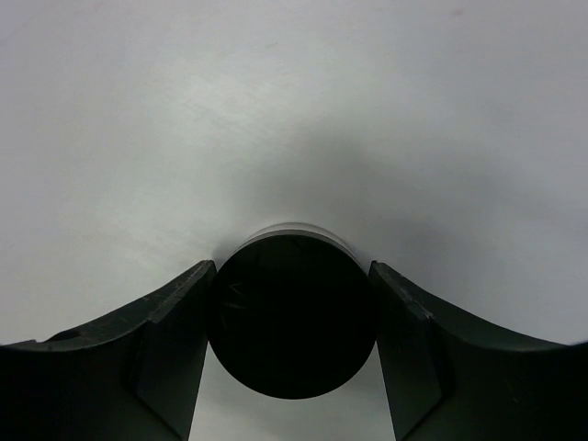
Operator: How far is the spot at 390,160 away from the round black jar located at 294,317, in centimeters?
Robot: ~7.1 centimeters
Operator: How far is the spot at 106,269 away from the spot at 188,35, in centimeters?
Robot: ~10.3 centimeters
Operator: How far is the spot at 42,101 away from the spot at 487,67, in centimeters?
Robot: ~17.7 centimeters
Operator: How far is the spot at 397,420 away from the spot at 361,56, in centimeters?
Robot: ~12.6 centimeters
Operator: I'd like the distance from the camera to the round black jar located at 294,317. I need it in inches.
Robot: ~4.8 inches
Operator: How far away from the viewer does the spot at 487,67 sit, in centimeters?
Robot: ~13.6 centimeters
